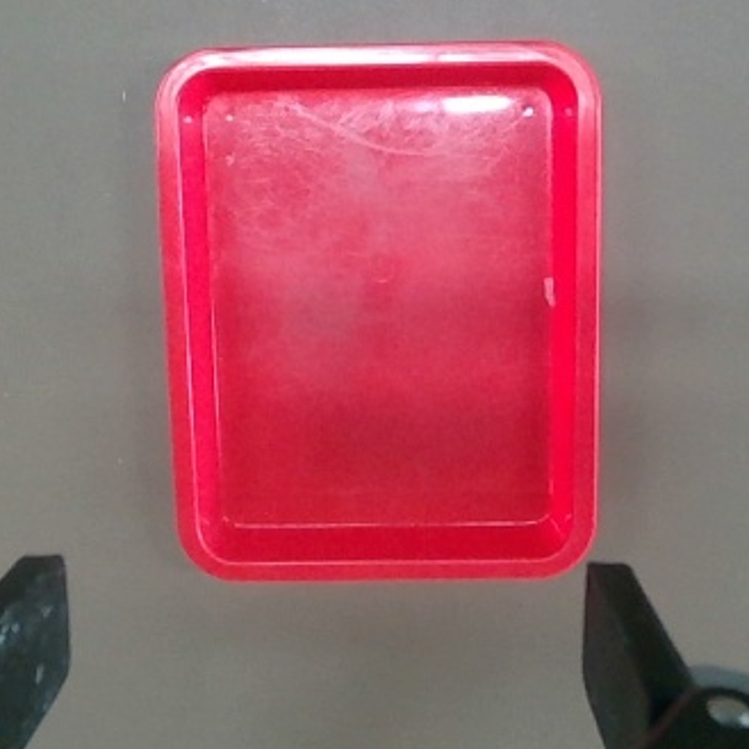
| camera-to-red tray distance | 0.571 m |
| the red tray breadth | 0.267 m |
